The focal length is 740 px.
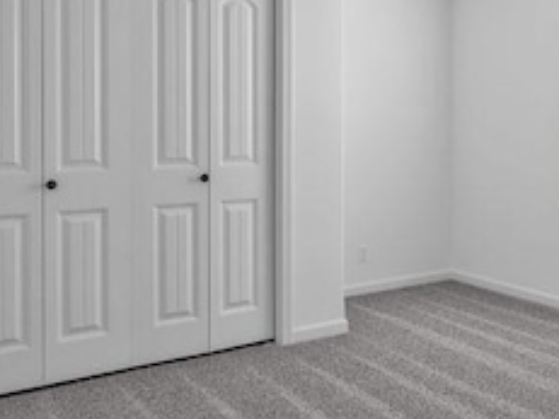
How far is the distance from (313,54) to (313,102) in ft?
0.94

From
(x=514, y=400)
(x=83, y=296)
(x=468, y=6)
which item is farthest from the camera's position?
(x=468, y=6)

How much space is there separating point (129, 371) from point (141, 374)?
81 mm

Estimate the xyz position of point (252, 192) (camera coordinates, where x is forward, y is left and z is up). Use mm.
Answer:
(4376, 120, 105)

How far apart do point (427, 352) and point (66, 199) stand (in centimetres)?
202

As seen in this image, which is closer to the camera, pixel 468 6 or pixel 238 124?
pixel 238 124

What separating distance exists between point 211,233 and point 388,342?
119cm

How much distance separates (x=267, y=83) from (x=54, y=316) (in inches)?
63.0

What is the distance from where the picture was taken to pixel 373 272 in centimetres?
569

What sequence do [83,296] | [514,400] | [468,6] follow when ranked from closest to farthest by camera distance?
[514,400] → [83,296] → [468,6]

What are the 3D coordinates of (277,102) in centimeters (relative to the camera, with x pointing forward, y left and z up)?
(435, -1, 62)

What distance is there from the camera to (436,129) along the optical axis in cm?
583

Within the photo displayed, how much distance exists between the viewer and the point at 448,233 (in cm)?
598

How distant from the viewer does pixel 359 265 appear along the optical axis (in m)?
5.62

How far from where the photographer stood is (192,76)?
4128 mm

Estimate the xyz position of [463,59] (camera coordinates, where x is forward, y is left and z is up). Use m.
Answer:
(5.69, -1.47, 1.20)

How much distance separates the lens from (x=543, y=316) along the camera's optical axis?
4753mm

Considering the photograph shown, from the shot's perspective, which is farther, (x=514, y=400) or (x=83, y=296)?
(x=83, y=296)

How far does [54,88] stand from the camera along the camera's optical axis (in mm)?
3850

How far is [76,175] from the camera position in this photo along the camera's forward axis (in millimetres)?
3939

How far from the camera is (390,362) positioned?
13.2 ft

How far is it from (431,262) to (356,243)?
0.74m

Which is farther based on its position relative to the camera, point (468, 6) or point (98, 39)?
point (468, 6)
